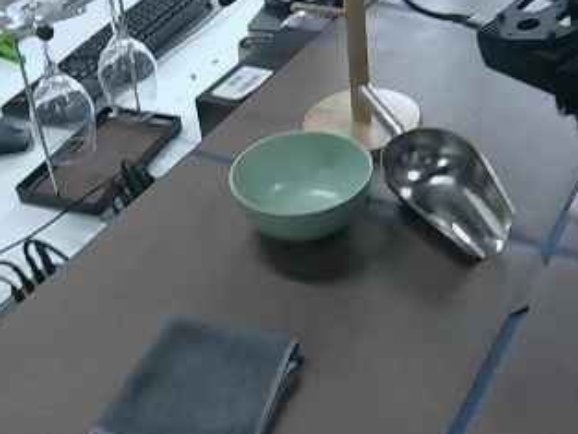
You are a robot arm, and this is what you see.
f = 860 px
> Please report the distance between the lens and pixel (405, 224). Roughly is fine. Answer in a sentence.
That's 73 centimeters.
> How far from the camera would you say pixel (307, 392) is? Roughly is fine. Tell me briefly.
Around 61 centimeters.
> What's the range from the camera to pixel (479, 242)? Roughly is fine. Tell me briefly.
Maybe 70 centimeters.
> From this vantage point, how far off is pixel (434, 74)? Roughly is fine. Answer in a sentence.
That's 90 centimeters.
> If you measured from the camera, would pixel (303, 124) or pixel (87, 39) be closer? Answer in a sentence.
Pretty sure it's pixel (303, 124).
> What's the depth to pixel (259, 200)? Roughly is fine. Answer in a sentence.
I'd estimate 76 centimeters.
